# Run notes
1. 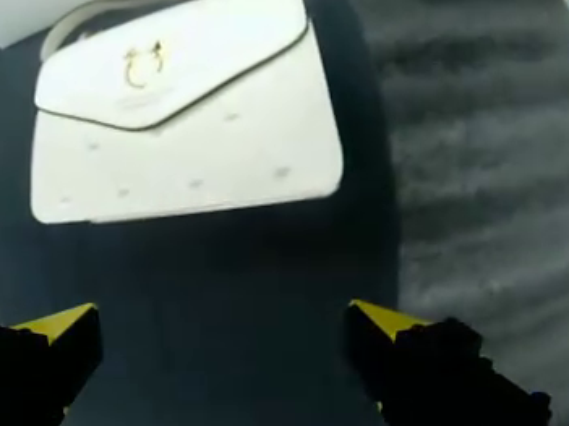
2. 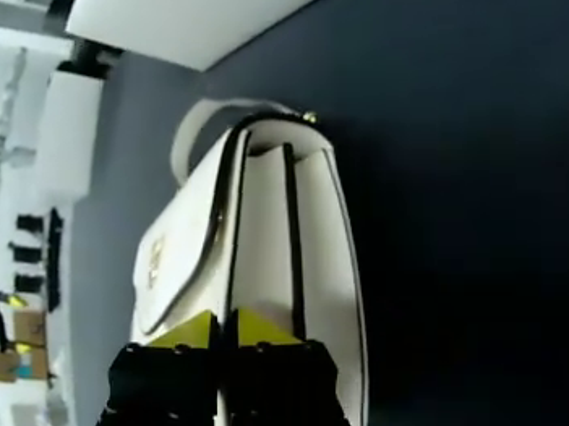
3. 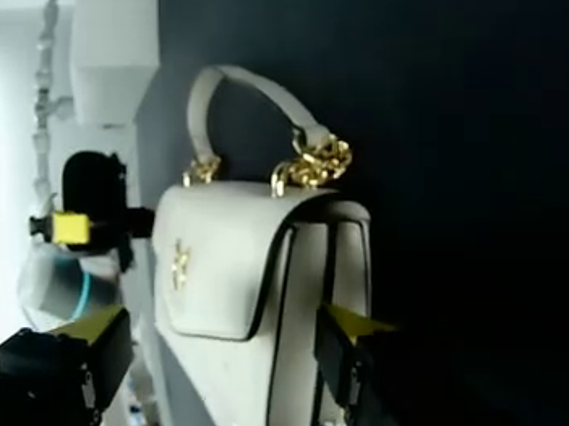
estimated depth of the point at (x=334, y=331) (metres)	0.102
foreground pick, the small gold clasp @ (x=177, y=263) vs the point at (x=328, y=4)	point at (x=328, y=4)
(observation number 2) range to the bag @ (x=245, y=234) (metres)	0.131
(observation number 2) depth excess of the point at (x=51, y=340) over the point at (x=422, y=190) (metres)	2.031
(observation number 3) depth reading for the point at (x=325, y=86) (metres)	0.162
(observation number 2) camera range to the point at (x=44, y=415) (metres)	2.253
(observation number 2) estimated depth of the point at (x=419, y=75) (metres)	0.152
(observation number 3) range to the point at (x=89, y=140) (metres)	2.515
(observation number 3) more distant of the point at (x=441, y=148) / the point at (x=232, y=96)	point at (x=232, y=96)
